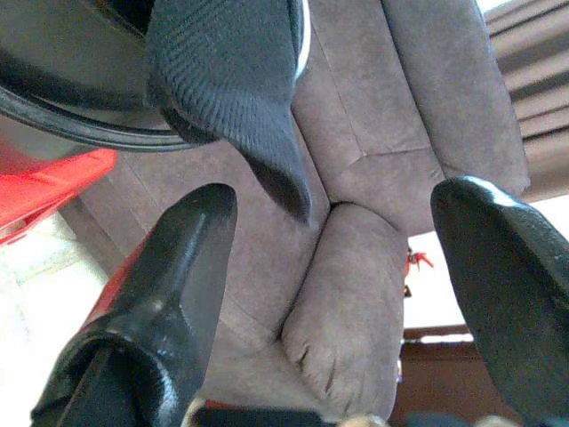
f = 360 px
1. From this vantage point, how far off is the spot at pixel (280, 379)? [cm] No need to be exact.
73
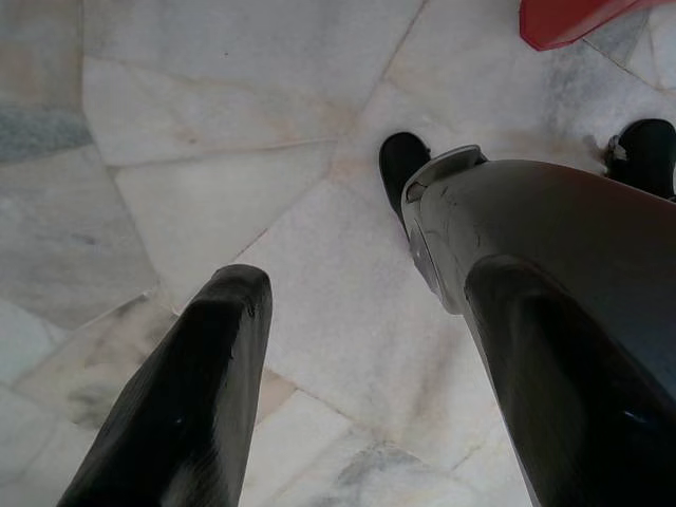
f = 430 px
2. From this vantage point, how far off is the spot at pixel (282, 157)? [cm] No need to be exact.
60
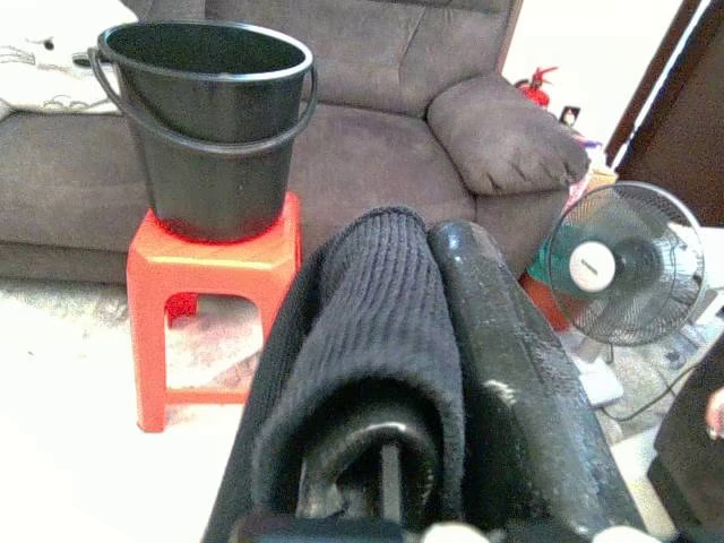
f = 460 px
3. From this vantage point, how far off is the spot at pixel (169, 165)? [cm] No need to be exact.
66
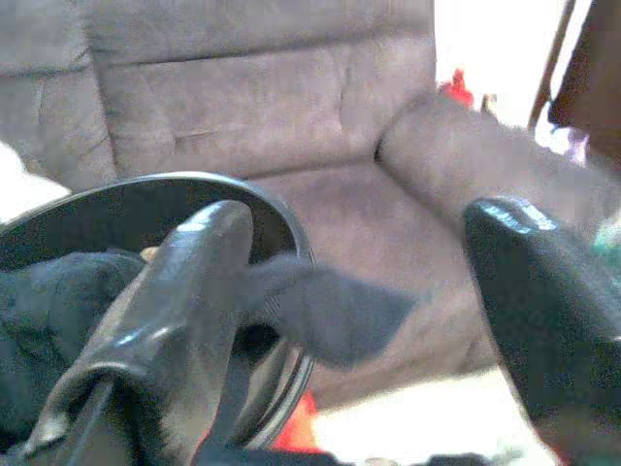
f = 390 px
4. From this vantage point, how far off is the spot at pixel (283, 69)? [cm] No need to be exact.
99
